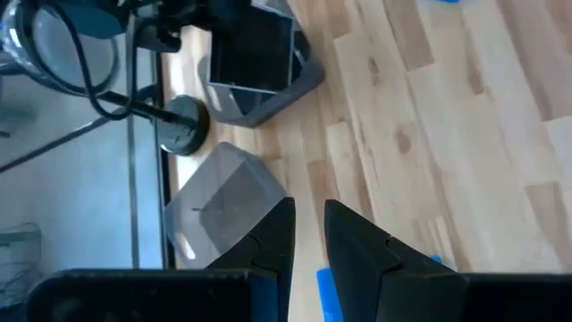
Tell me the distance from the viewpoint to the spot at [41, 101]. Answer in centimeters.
274 centimeters
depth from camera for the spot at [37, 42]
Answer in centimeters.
33 centimeters
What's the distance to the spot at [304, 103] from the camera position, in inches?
20 inches
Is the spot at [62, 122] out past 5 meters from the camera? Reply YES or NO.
NO
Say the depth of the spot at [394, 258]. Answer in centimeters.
6 centimeters
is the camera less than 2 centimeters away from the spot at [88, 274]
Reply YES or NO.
NO
